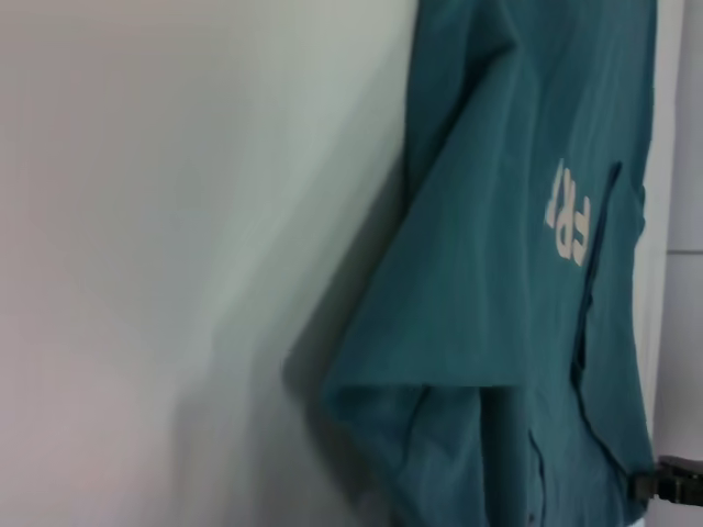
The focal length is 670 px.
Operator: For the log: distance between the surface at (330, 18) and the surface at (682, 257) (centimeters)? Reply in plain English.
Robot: It's about 85.4 cm.
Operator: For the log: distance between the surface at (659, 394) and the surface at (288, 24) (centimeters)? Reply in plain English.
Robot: It's about 86.2 cm.
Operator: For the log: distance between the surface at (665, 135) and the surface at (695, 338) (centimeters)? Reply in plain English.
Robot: It's about 26.8 cm.
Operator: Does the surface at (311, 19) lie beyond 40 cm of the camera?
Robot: Nope.
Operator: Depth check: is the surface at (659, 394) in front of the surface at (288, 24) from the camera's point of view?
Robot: Nope.
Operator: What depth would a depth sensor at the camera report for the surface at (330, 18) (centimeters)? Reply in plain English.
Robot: It's roughly 18.7 cm from the lens.
